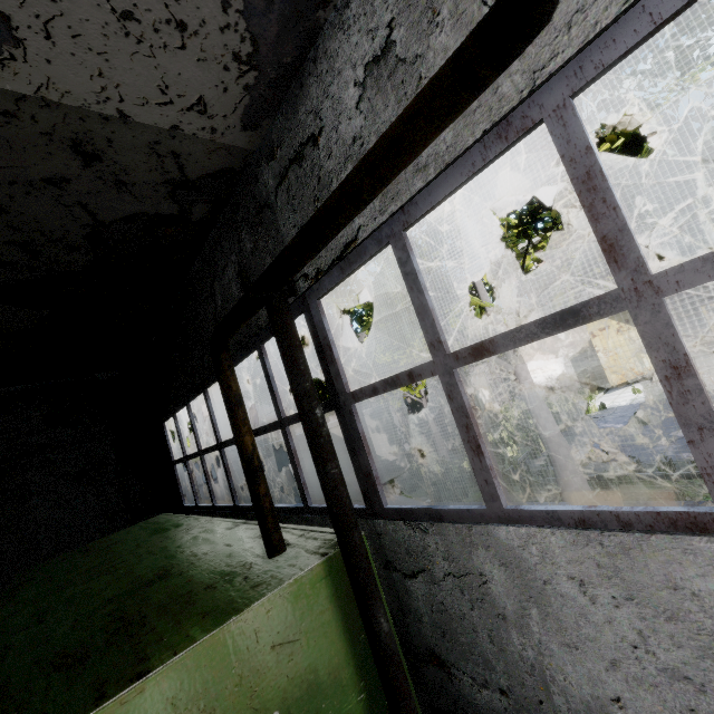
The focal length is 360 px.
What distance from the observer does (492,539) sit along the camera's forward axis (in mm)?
2646

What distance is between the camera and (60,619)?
249 cm

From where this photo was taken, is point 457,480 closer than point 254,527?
No

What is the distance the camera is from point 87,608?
2535 mm

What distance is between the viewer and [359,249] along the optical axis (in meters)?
3.24

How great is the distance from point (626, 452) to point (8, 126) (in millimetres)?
14154

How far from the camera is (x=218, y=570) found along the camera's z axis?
241cm

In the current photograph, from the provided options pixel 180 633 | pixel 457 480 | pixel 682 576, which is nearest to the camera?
pixel 180 633

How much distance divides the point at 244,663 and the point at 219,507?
6.33 meters

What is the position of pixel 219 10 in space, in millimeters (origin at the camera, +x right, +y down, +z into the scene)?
(-1049, -2636, 2717)

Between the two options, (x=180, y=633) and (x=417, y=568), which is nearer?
(x=180, y=633)

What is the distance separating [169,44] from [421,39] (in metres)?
1.99

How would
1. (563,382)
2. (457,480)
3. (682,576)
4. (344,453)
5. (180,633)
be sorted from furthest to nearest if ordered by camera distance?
(563,382), (344,453), (457,480), (682,576), (180,633)

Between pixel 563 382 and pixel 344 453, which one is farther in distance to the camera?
pixel 563 382

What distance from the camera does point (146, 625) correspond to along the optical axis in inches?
75.5

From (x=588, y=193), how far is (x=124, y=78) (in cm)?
363

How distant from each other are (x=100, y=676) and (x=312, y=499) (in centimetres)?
323

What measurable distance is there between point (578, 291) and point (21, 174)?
9363 millimetres

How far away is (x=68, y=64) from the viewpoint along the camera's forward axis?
2.73 meters

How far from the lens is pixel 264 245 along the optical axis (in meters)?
4.34

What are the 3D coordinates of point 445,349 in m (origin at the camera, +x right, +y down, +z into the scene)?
(0.68, -0.06, 2.74)

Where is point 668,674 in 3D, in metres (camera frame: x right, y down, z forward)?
(1.71, 1.74, 1.96)

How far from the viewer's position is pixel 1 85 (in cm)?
273
